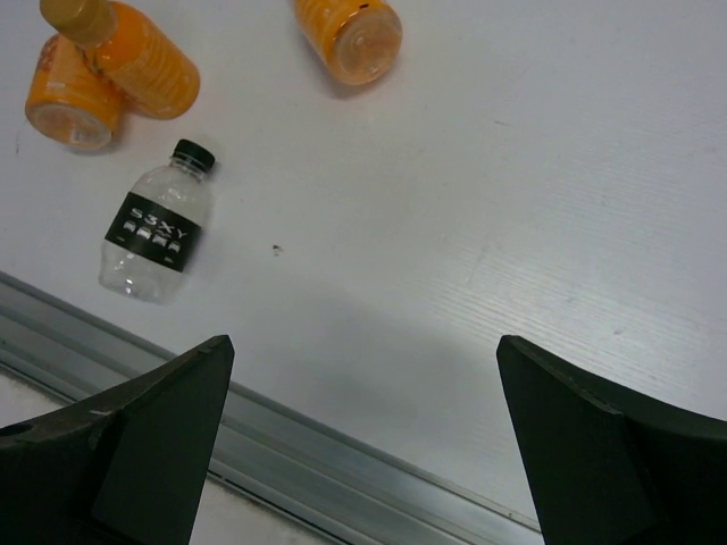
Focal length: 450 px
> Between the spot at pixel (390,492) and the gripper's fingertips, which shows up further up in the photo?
The gripper's fingertips
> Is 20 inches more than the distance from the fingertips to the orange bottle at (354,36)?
Yes
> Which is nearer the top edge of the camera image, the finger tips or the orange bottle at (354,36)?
The orange bottle at (354,36)
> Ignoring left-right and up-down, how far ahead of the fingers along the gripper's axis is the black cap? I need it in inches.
9.2
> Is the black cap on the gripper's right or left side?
left
